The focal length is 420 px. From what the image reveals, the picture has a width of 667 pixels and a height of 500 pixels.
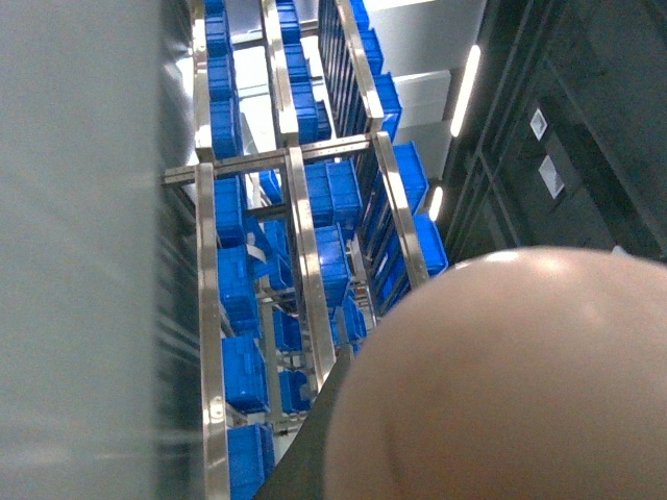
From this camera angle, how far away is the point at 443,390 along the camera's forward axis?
0.07 m

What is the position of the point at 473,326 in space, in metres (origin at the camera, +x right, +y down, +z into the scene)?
(0.022, 0.011, 0.071)

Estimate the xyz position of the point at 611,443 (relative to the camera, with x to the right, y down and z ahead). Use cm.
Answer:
(3.7, 2.5, 5.7)

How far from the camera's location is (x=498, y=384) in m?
0.06

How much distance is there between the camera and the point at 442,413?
0.217 feet

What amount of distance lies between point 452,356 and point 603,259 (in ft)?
0.11

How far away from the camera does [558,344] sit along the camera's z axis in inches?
2.53

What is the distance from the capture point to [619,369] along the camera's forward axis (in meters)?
0.06

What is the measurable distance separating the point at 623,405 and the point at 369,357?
41 mm

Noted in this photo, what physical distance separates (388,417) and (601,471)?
0.03m

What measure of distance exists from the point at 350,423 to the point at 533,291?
0.04m

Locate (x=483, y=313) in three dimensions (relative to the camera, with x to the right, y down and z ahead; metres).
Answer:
(0.024, 0.009, 0.072)

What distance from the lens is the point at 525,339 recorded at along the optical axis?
0.07 m

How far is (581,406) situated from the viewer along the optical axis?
0.195ft

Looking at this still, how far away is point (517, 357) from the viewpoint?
0.214ft

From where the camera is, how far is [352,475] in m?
0.07
